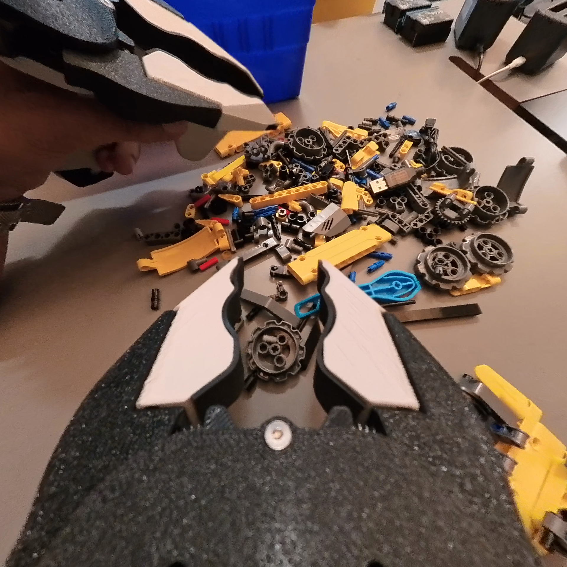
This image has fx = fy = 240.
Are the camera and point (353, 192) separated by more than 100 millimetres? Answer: yes
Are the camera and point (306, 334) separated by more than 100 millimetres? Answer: yes
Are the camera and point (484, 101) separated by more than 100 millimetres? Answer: yes
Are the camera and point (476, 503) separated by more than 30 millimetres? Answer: yes
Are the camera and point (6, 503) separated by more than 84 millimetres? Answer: yes
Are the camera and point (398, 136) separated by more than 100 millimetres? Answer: yes
